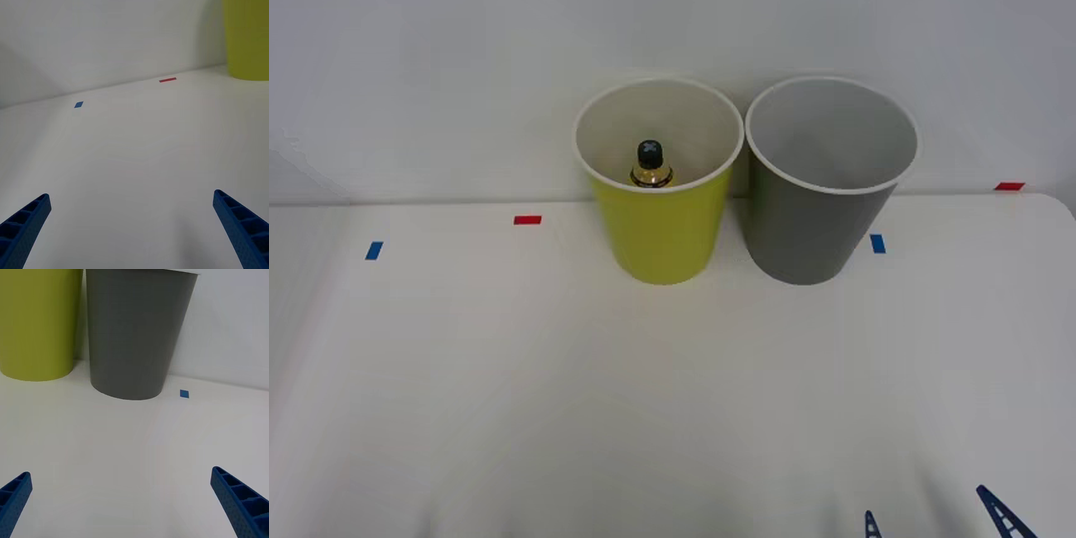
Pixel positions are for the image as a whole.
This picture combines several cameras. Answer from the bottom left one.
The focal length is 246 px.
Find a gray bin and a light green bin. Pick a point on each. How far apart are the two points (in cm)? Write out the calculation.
Gray bin: pixel (134, 331), depth ≈ 40.2 cm
Light green bin: pixel (35, 312), depth ≈ 44.0 cm
Offset across the image ≈ 18.4 cm
Depth offset = 44.0 - 40.2 = 3.8 cm
Straight-line distance = sqrt(offset across the image^2 + depth offset^2) = sqrt(18.4^2 + 3.8^2) = 18.8 cm
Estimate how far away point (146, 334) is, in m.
0.406
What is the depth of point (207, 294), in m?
0.499
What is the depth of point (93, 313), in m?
0.421
